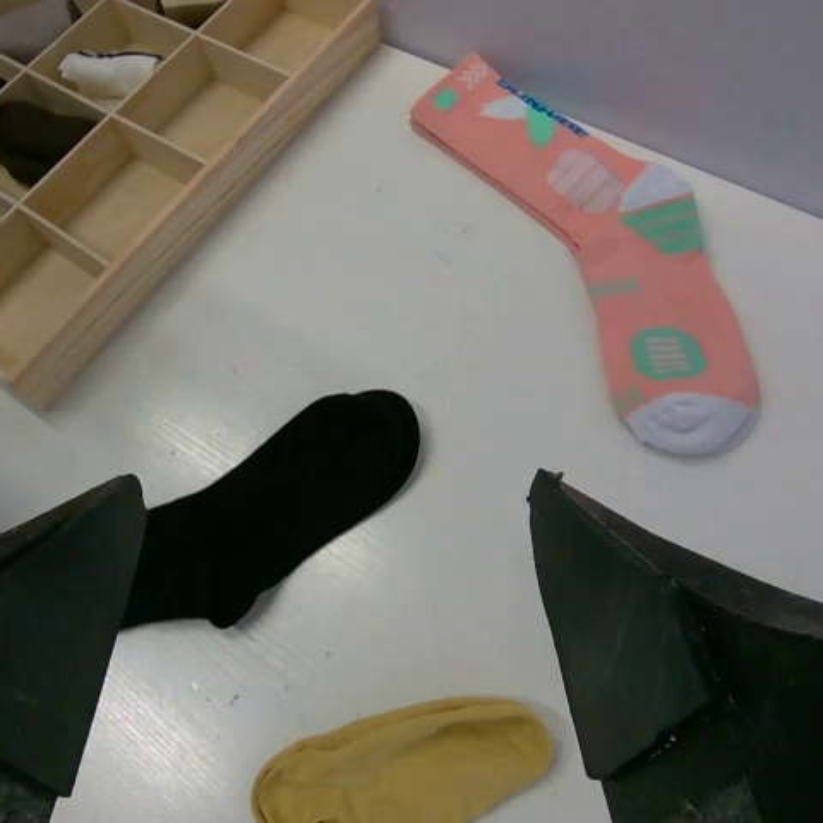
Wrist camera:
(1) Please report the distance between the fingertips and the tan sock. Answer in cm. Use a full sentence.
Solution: The distance from the fingertips to the tan sock is 28.9 cm.
